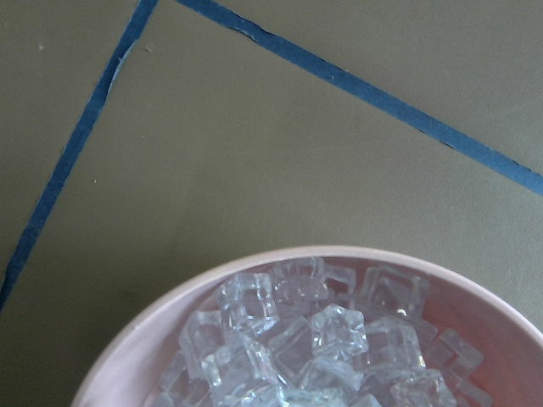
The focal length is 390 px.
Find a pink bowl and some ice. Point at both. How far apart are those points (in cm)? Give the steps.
Pink bowl: pixel (121, 379), depth ≈ 16.3 cm
Ice: pixel (338, 330), depth ≈ 17.4 cm
Offset in the image plane ≈ 9.3 cm
Depth offset = 17.4 − 16.3 = 1.1 cm
Straight-line distance = √(offset in the image plane² + depth offset²) = √(9.3² + 1.1²) = 9.4 cm
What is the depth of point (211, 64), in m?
0.229
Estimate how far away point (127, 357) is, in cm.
15.3
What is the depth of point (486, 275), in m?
0.229
